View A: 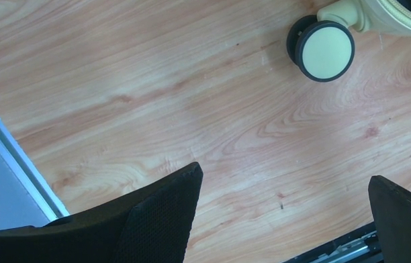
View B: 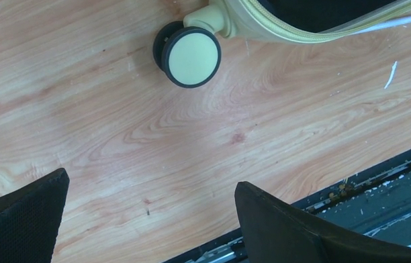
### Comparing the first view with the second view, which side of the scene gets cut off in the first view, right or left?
right

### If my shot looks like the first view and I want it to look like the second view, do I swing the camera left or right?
right

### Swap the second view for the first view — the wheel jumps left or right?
right

